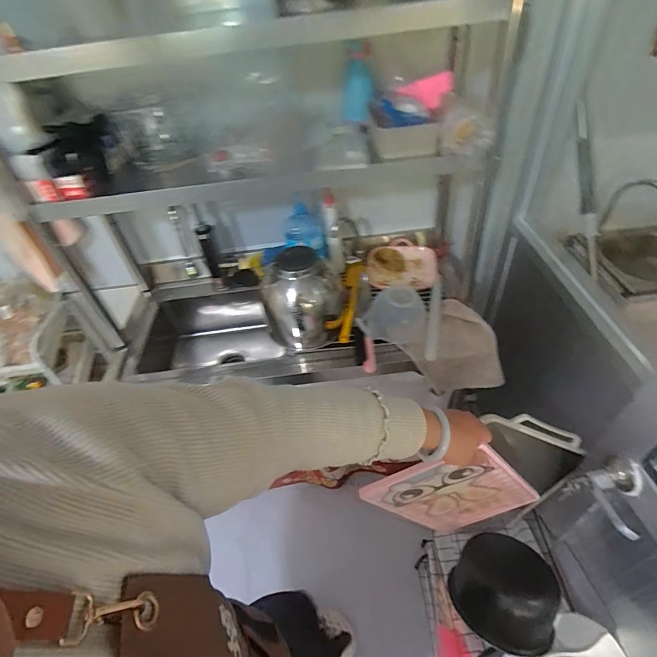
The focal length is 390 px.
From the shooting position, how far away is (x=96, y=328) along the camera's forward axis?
1332 mm

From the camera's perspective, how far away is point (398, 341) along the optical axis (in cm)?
96.3

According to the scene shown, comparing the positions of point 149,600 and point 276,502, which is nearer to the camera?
point 149,600

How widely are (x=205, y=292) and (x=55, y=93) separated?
58.3 cm

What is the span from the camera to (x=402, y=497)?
668 mm

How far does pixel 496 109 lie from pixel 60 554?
85.8 centimetres

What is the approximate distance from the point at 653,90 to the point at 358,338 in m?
0.939

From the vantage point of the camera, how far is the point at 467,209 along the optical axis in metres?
1.104

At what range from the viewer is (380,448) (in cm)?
47.4

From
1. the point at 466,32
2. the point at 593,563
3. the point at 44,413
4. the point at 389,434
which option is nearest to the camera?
the point at 44,413

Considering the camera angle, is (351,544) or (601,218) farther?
(351,544)

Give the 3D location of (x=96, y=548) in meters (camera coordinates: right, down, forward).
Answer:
(-0.142, 0.134, 0.237)

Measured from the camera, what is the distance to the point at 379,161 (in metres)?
0.758

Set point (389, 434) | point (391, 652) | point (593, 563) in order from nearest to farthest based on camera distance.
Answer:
1. point (389, 434)
2. point (593, 563)
3. point (391, 652)

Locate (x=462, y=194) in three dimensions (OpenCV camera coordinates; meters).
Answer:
(0.369, -0.369, 1.067)

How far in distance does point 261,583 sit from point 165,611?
1.181m

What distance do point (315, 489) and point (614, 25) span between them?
1.508 metres

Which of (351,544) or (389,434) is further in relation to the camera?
(351,544)

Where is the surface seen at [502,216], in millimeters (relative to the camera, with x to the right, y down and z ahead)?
(508, -329, 1133)

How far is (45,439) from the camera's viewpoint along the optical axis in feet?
0.771

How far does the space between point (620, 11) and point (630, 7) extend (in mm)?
30

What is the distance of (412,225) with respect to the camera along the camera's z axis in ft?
3.878

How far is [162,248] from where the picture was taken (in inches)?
46.59
